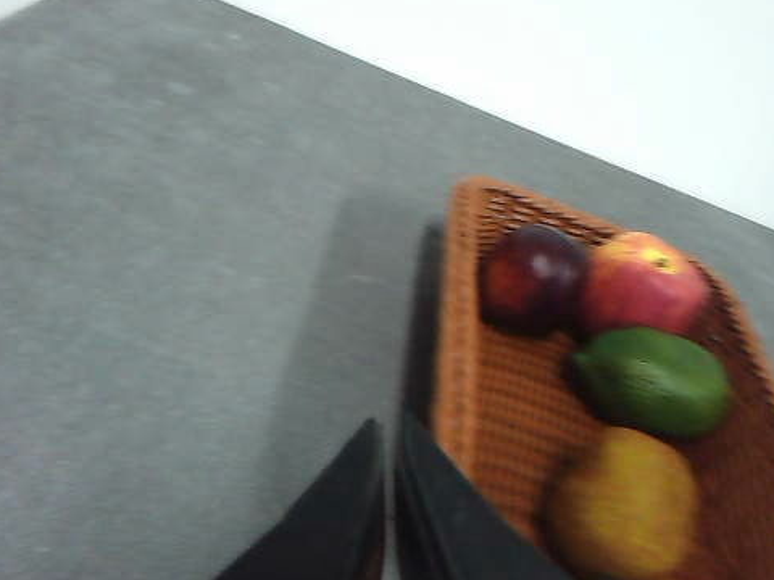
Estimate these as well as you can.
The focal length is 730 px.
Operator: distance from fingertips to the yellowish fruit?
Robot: 20.6 cm
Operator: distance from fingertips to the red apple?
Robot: 31.9 cm
